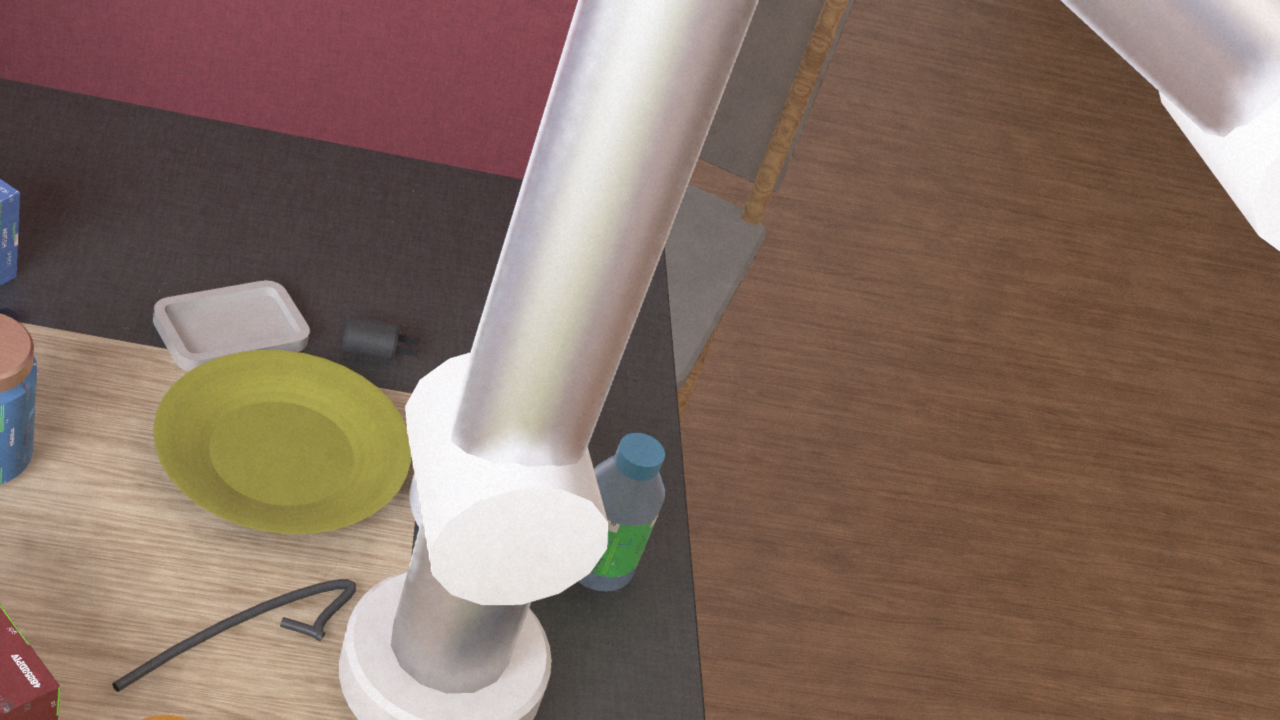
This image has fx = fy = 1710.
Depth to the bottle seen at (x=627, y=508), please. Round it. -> ~1.1 m
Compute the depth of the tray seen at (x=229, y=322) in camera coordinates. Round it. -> ~1.2 m
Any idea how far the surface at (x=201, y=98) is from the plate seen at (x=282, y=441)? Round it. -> ~0.4 m
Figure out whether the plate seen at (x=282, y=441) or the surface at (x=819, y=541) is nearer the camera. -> the plate seen at (x=282, y=441)
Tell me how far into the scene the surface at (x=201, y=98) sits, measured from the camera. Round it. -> ~1.4 m
